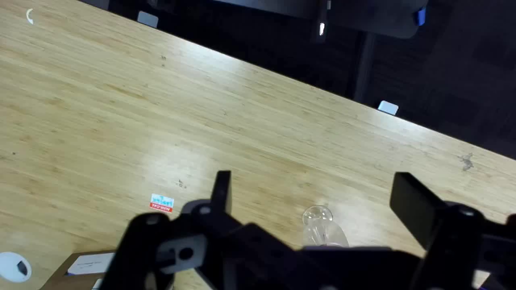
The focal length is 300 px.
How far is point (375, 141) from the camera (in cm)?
59.4
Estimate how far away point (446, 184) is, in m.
0.618
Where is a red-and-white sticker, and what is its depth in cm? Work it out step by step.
Location: (162, 202)
Edges: (150, 200), (172, 205)
Apparent size = √((172 - 150)² + (205 - 200)²) = 23 px
Real size ≈ 5.1 cm
Distance = focal length × real size / apparent size = 300 × 5.1 / 23 = 66.5 cm
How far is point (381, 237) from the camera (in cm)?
66.7
